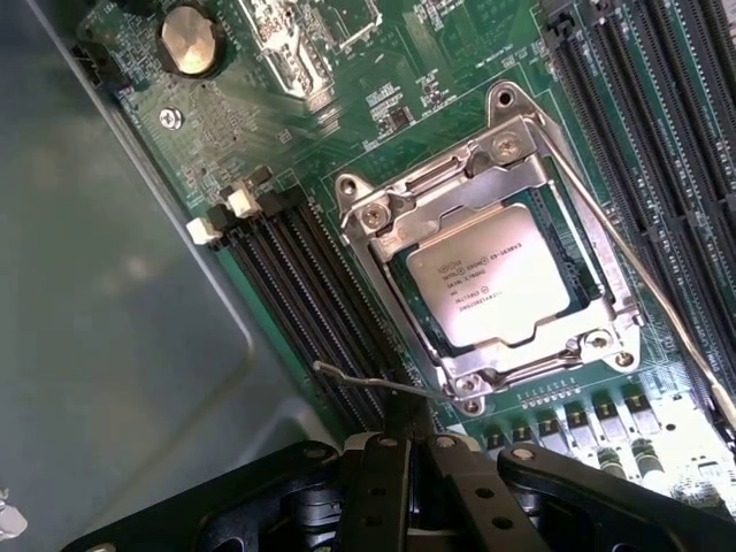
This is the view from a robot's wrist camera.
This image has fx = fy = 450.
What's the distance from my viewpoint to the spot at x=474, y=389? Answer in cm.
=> 16.3 cm.
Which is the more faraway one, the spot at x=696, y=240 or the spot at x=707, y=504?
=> The spot at x=707, y=504.
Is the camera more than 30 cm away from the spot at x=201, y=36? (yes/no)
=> No.
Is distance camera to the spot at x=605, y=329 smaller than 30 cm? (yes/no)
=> Yes.
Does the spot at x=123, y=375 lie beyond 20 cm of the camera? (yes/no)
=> No.
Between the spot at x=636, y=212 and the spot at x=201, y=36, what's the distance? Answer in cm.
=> 14.5 cm.
